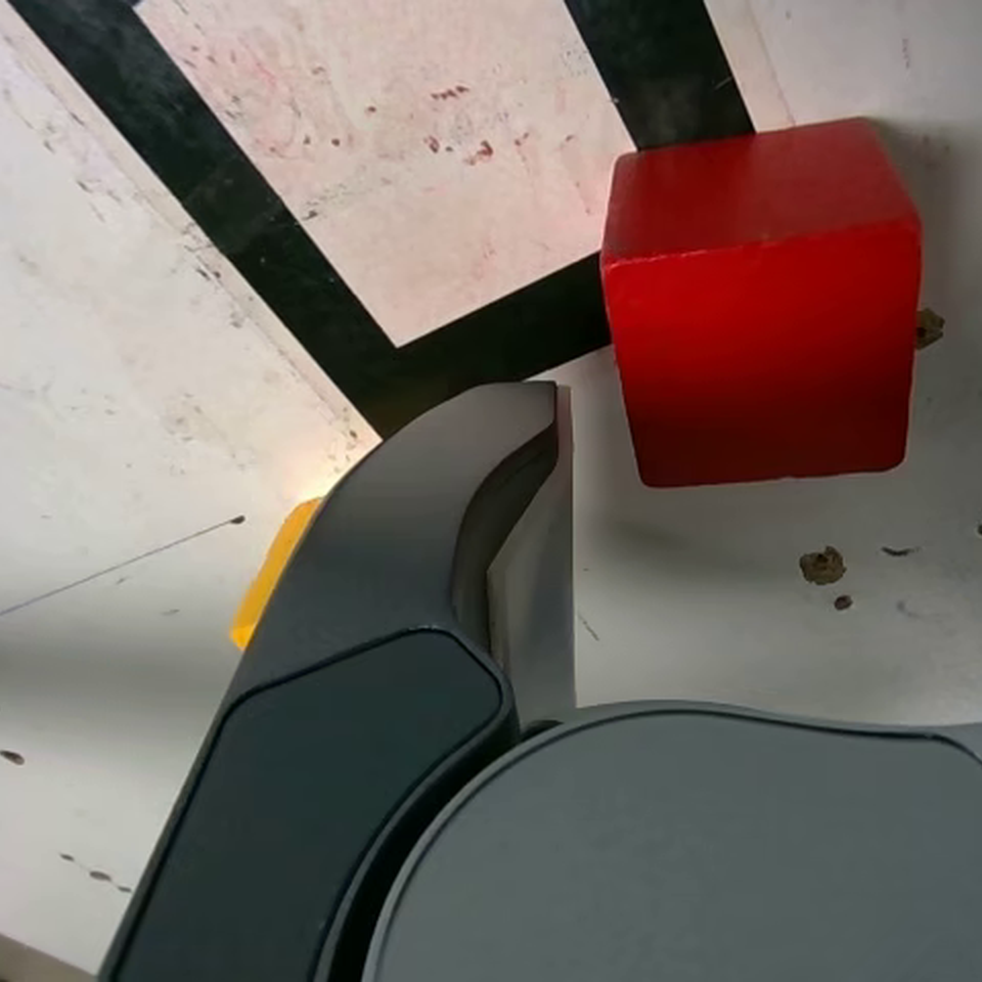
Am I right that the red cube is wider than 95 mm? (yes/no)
no
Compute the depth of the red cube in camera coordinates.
around 103 mm
